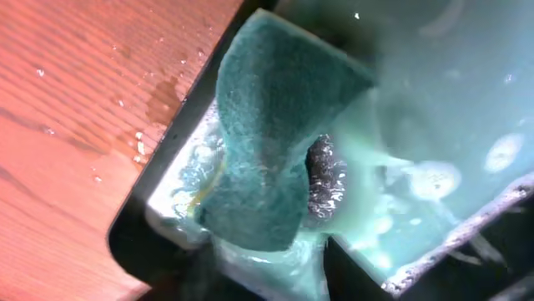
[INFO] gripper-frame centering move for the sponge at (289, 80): right: 0.9 centimeters; up: 4.9 centimeters
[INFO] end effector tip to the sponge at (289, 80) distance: 6.6 centimeters
